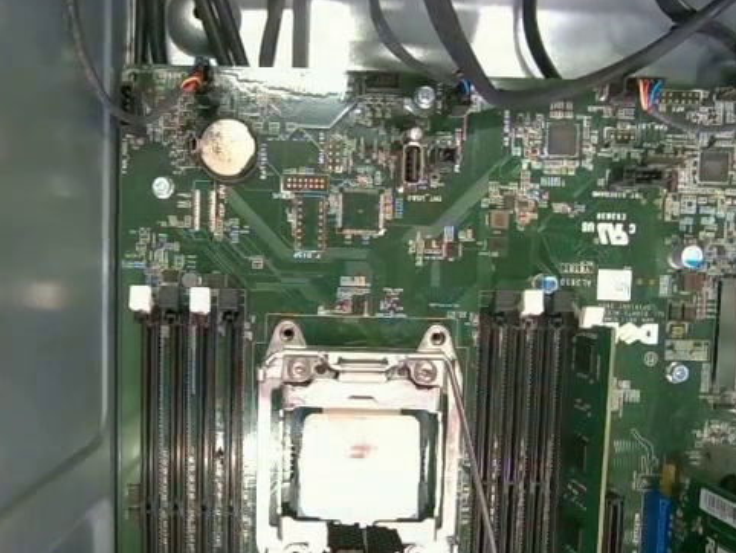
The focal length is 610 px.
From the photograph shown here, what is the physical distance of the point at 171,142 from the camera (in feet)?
0.73

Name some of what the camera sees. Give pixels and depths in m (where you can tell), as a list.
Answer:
- thin wire lever (474, 469)
- cpu (362, 465): 0.219 m
- green motherboard (362, 234): 0.228 m

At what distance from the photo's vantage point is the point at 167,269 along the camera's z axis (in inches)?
8.71

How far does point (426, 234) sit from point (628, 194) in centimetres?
7.8

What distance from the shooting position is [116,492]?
22.0cm

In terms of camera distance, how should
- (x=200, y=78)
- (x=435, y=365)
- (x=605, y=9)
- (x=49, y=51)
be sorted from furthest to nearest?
1. (x=605, y=9)
2. (x=435, y=365)
3. (x=200, y=78)
4. (x=49, y=51)

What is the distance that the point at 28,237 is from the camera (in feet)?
0.51

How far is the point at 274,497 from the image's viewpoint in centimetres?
22.2

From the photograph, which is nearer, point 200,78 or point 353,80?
point 200,78

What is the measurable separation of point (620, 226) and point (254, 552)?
0.19 m

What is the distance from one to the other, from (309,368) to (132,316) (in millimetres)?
69

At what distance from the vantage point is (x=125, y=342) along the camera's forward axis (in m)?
0.22

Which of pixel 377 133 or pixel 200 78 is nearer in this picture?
pixel 200 78

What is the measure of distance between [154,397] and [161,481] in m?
0.03

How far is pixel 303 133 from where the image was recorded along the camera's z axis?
22.6cm

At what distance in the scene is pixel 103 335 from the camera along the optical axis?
21.2 centimetres

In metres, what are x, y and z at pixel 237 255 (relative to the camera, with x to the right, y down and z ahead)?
(-0.049, -0.008, 0.223)

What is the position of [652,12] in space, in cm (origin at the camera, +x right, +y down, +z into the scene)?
(11.2, -10.4, 25.2)
